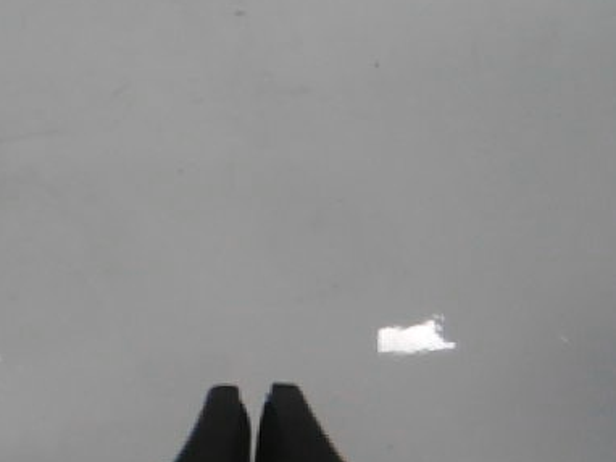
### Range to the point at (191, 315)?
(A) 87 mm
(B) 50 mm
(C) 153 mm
C

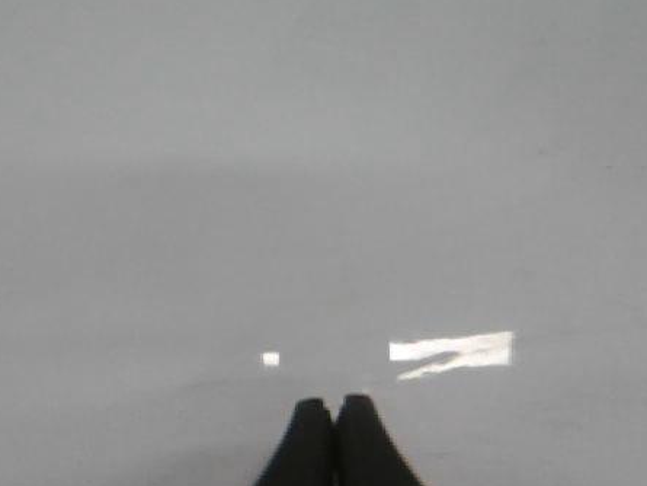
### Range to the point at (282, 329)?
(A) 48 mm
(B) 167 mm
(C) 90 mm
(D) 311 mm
B

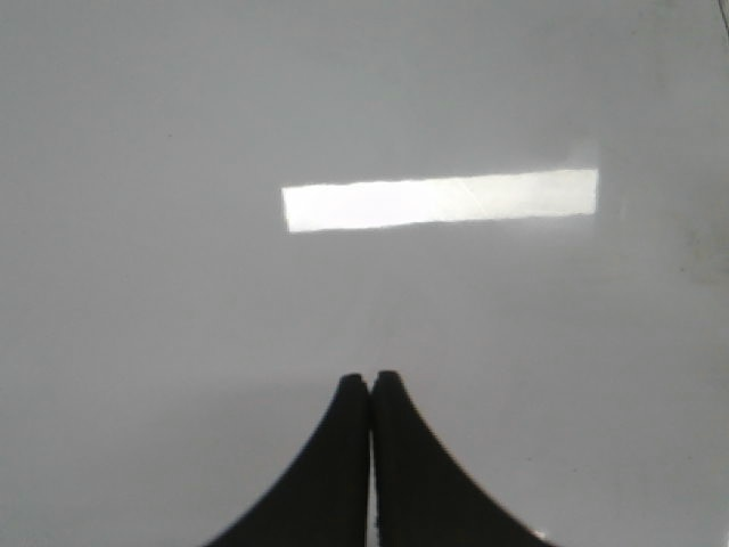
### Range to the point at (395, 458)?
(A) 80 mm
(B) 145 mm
A

